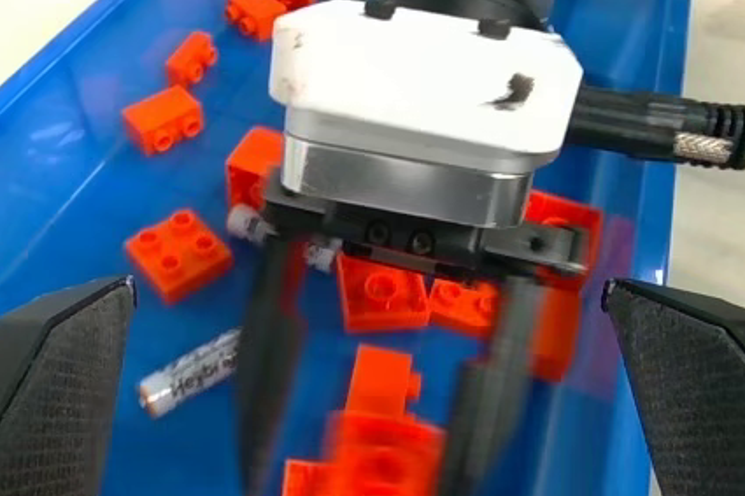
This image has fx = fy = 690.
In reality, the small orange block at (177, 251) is 2.9 cm wide.
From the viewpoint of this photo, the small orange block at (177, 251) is 26.2 cm away.
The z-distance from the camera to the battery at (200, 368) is 23.1 cm.
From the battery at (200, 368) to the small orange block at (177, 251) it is 5.1 cm.
